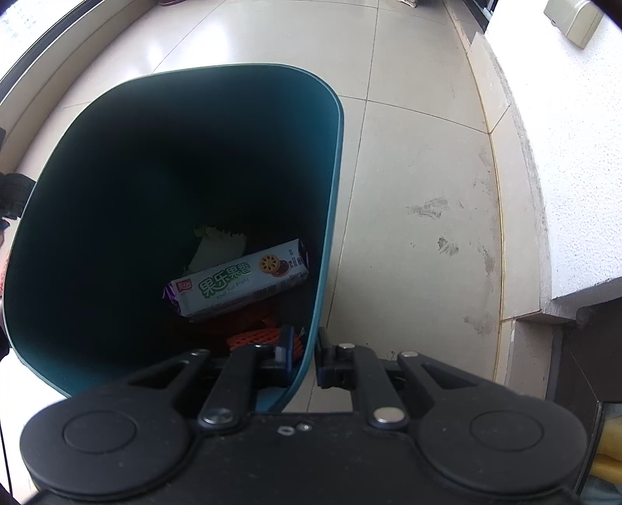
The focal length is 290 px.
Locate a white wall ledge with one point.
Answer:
[564,155]

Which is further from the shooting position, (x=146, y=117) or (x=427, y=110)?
(x=427, y=110)

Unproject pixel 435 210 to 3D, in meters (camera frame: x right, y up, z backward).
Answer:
(0.214, 0.083, -0.433)

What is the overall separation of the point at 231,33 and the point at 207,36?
0.08m

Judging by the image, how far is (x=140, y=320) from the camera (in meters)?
0.26

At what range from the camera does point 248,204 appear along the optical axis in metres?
0.30

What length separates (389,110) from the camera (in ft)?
1.65

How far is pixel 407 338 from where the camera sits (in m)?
0.38

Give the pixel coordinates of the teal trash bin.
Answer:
[331, 187]

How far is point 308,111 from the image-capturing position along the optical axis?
0.535 feet

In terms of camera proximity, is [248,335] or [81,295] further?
[248,335]

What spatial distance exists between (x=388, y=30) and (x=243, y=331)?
0.88m

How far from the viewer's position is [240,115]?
185 millimetres

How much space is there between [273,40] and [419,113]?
43.6 cm

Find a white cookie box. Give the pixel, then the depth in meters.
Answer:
(237, 282), 0.329 meters

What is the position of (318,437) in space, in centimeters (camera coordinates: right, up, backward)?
(0.3, -3.5, -5.0)

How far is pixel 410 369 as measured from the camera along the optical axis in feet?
0.26

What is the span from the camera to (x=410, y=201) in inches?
17.26

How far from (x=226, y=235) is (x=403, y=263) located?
259 mm

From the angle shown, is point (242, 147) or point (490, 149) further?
point (490, 149)
